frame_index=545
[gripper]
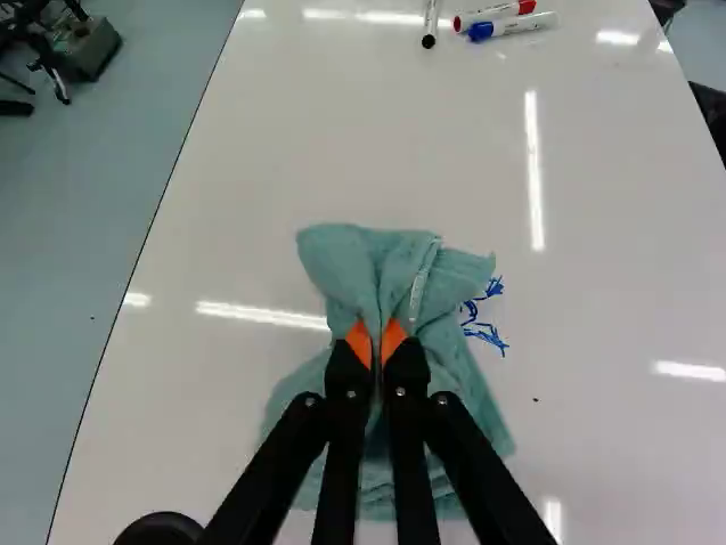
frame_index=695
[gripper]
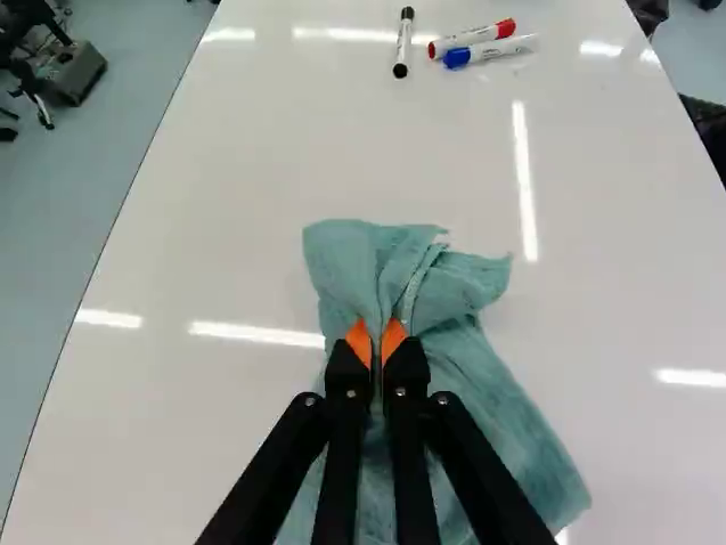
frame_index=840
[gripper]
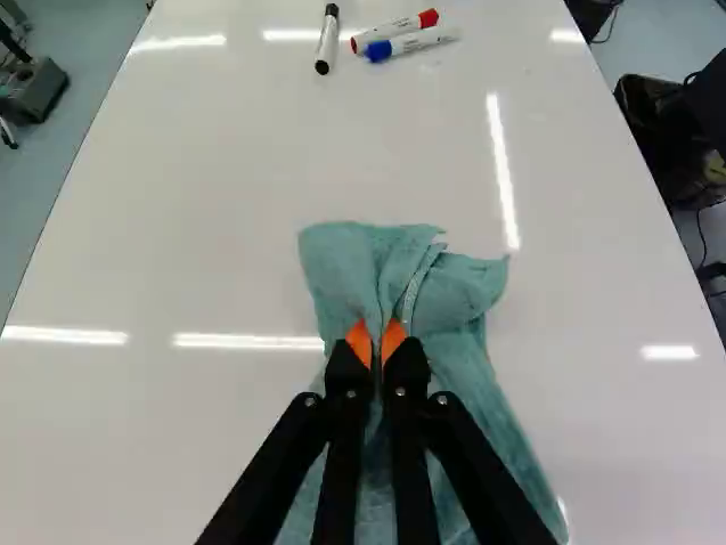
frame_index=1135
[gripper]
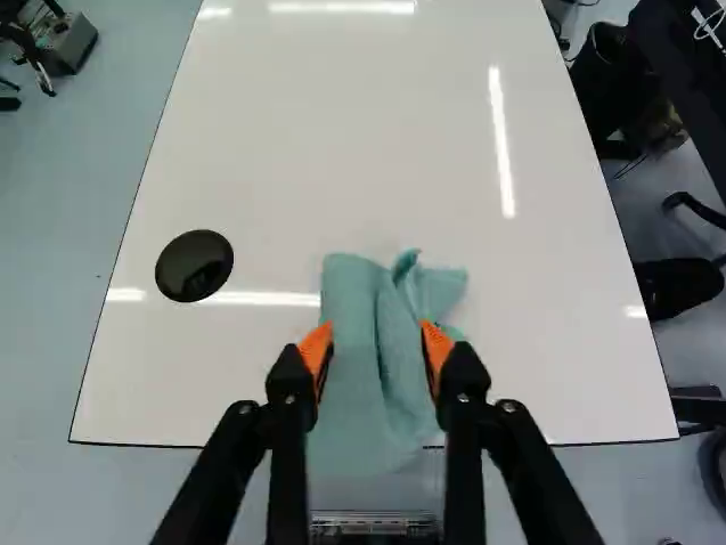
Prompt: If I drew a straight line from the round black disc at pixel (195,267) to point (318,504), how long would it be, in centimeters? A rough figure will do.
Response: 94 centimetres

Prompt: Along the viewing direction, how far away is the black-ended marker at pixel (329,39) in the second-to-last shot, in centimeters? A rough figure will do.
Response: 33 centimetres

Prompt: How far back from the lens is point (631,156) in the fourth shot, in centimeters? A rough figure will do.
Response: 125 centimetres

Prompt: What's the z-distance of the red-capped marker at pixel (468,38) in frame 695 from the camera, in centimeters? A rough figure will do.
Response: 33 centimetres

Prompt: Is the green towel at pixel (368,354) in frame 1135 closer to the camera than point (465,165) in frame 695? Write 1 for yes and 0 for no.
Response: 1

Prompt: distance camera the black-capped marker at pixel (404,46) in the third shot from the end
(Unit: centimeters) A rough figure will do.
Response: 33 centimetres

